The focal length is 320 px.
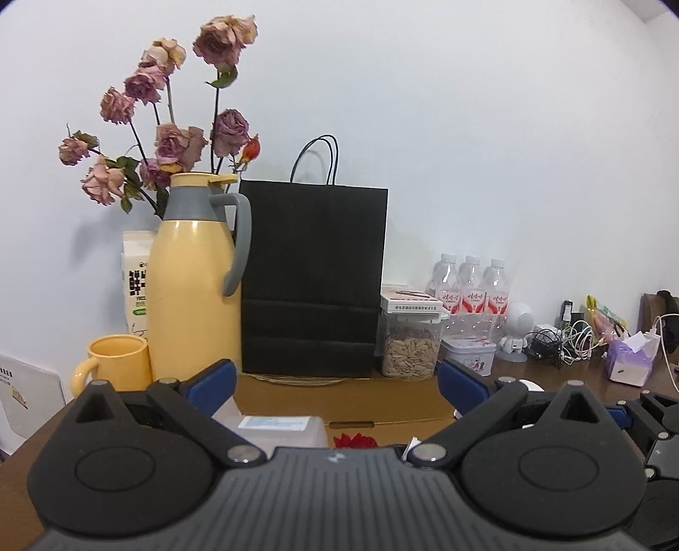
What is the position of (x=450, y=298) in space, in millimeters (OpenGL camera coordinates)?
(231, -30, -623)

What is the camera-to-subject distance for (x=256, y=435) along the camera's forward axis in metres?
0.221

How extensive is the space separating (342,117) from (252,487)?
2.213 feet

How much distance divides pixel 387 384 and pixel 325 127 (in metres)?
0.508

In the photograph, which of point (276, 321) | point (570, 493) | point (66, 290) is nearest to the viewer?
point (570, 493)

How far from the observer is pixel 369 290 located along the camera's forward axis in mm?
532

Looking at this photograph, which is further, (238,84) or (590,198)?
(590,198)

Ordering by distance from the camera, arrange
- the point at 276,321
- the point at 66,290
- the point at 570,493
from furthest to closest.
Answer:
the point at 66,290
the point at 276,321
the point at 570,493

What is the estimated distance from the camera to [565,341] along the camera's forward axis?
0.643 m

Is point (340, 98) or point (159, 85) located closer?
point (159, 85)

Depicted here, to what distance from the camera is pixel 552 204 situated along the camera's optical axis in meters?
0.676

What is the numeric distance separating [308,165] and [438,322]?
1.287 ft

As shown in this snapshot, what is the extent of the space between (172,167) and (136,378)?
299 mm

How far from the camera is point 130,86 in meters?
0.305

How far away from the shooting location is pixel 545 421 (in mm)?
66

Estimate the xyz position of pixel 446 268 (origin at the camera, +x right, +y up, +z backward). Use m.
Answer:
(0.229, 0.032, -0.642)

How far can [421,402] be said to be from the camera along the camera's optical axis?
0.394 meters

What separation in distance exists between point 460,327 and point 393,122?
0.462m

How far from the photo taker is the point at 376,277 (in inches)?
20.80

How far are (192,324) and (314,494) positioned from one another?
36.6 cm

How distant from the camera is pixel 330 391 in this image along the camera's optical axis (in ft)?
1.228

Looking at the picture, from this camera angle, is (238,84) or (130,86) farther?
(238,84)

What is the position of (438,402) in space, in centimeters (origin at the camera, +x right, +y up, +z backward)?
(13.8, -16.3, -39.8)
